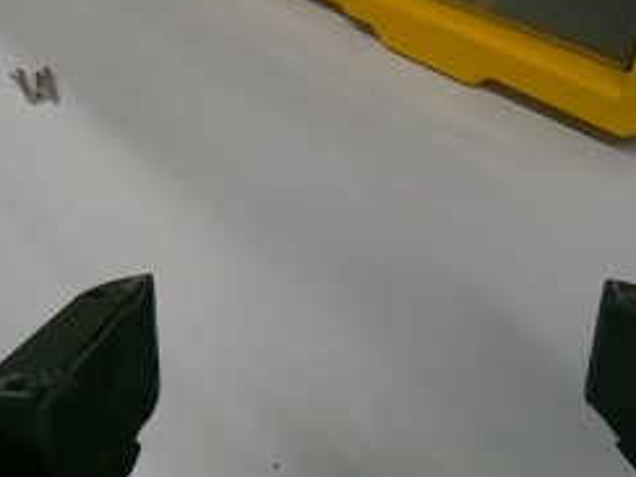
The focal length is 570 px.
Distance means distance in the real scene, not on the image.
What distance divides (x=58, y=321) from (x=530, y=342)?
0.137 m

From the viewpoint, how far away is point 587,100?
0.210 meters

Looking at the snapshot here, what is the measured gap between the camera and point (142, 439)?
164 mm

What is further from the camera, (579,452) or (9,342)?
(9,342)

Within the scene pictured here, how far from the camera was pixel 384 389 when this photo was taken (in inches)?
6.53

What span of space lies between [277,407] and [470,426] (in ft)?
0.182

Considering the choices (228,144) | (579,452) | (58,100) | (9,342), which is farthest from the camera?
(58,100)

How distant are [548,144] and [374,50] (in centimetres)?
9.9

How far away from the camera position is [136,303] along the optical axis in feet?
0.280

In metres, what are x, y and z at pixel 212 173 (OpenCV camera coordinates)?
(-0.043, -0.027, 0.235)

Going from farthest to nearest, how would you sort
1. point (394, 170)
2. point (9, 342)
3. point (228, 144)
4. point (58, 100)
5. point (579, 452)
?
point (58, 100) → point (228, 144) → point (394, 170) → point (9, 342) → point (579, 452)

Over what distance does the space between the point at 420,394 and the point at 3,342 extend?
0.463 feet

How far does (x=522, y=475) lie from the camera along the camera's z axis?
14.6cm

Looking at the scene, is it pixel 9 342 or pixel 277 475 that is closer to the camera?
pixel 277 475

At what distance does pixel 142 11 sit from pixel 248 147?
144 millimetres

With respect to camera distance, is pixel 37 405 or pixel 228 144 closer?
pixel 37 405

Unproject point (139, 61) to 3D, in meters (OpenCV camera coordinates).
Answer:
(-0.092, -0.091, 0.296)

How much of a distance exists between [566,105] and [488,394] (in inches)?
4.74

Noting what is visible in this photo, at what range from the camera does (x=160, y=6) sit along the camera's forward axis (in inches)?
12.96

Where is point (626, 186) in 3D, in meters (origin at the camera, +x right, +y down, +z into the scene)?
(0.111, -0.019, 0.204)

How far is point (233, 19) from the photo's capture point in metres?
0.311

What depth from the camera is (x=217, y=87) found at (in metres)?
0.272

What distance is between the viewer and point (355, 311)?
0.184 m
